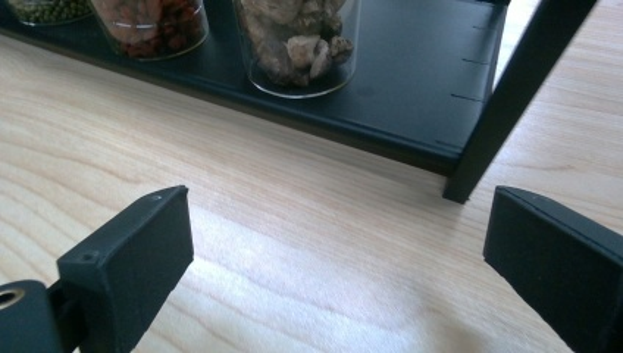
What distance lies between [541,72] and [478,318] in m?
0.081

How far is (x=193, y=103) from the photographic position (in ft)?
0.616

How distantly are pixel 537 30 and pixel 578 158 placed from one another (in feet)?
0.358

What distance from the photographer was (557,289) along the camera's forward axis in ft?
0.231

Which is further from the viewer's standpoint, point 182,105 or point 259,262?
point 182,105

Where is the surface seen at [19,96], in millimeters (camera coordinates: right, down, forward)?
(-177, -49, 193)

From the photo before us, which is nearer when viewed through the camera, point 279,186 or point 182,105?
point 279,186

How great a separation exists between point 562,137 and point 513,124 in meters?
0.091

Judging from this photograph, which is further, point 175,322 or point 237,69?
point 237,69

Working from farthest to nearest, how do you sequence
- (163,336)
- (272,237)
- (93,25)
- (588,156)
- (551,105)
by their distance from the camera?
(93,25) > (551,105) > (588,156) > (272,237) > (163,336)

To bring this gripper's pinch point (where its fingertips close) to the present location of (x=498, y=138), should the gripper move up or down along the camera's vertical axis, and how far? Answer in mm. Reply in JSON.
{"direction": "up", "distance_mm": 19}

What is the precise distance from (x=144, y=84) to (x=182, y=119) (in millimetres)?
49

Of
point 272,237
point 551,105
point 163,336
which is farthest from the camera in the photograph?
point 551,105

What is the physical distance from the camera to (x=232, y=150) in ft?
0.533

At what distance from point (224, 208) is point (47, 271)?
6.9cm

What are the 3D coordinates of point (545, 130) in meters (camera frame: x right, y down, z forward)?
(0.127, -0.025, 0.172)

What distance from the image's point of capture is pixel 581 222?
0.069 metres

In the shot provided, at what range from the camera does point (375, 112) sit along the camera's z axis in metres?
0.162

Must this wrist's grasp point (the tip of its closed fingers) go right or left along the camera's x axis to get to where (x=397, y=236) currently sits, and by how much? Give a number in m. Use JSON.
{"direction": "right", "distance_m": 0.027}

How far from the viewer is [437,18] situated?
23.0 cm

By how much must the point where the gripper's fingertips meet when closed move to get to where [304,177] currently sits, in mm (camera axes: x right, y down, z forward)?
(-12, -6, 38)

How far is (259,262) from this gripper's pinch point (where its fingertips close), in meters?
0.041

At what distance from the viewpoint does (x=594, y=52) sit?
8.80 inches

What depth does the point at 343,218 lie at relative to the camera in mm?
136

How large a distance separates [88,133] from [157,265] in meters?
0.138

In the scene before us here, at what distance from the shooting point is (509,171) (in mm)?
153

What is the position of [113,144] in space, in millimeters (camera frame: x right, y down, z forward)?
(-103, -16, 166)
